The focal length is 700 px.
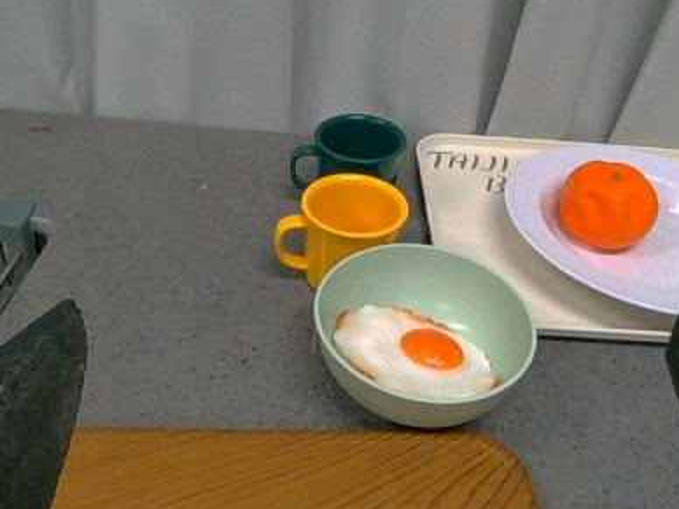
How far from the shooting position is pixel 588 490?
412 millimetres

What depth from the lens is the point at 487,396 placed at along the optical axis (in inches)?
15.25

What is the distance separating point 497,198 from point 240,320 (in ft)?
0.91

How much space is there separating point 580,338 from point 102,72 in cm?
51.5

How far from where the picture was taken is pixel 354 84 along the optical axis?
2.259ft

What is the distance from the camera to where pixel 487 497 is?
1.283 feet

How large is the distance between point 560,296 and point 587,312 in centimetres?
2.2

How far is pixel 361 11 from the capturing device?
0.64 m

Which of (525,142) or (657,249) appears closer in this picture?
(657,249)

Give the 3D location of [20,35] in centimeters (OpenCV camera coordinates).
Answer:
(-31.9, -21.8, 66.6)

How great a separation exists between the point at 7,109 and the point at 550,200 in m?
0.57

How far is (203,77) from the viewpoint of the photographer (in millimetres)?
688

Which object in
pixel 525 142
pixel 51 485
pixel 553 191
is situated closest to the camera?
pixel 51 485

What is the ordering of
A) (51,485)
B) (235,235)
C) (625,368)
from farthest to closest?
(235,235) → (625,368) → (51,485)

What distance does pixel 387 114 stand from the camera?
2.314 feet

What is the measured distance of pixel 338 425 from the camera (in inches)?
16.90

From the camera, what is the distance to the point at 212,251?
560 millimetres

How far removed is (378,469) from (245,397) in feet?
0.32

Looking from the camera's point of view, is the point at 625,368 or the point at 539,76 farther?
the point at 539,76

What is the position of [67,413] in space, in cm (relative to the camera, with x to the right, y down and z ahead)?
(-3.6, 2.1, 9.2)

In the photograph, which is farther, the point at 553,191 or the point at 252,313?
the point at 553,191

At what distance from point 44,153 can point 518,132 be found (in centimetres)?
47.2

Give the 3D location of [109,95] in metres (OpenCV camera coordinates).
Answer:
(-0.241, -0.167, 0.709)
